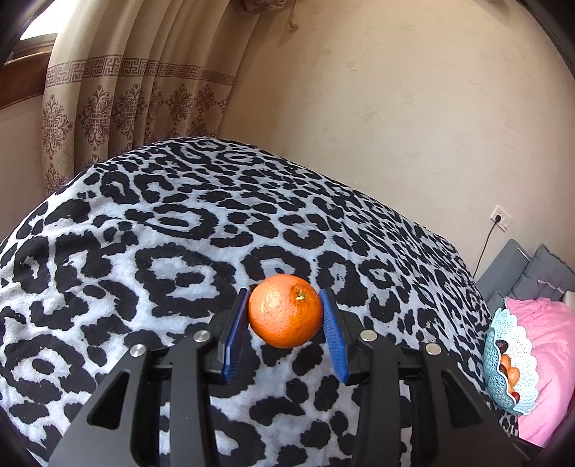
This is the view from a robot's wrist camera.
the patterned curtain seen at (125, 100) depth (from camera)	360 mm
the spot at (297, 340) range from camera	102 mm
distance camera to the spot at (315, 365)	157 mm
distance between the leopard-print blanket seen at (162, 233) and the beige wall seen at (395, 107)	984 mm
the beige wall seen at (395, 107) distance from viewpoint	744 mm
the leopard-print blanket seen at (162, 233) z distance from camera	178 mm
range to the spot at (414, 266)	328 mm
